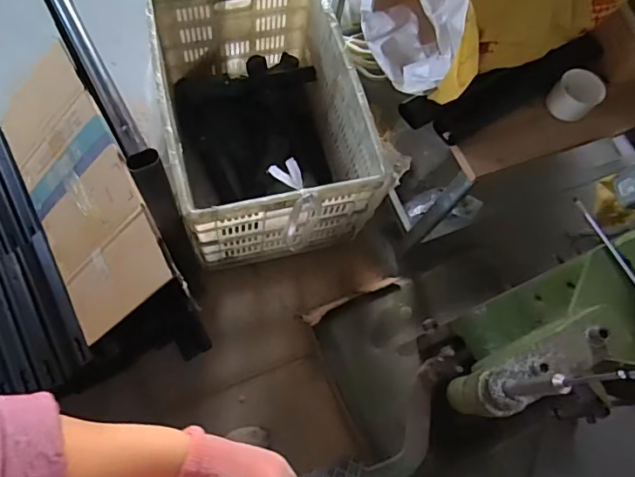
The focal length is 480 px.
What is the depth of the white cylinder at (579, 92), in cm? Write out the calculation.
Edge pixels: (550, 114), (598, 75)
Real size ≈ 9.5 cm
Size in pixels = √((598 - 550)² + (114 - 75)²) = 62 px
Distance from the camera = focal length × real size / size in pixels = 480 × 9.5 / 62 = 73.5 cm
